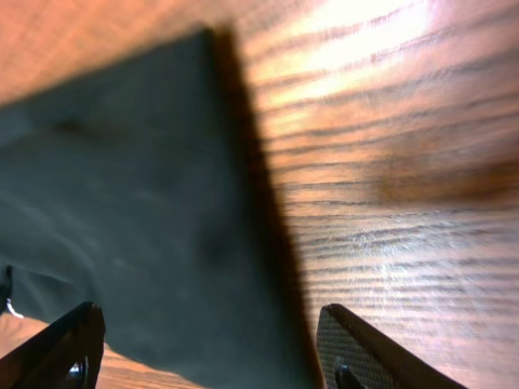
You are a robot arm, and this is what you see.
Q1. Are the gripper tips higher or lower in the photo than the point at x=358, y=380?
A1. higher

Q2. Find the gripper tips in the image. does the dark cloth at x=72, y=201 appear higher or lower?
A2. higher

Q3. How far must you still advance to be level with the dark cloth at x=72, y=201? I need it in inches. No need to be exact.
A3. ~4 inches

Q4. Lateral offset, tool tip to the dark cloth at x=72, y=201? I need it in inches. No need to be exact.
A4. left 3 inches

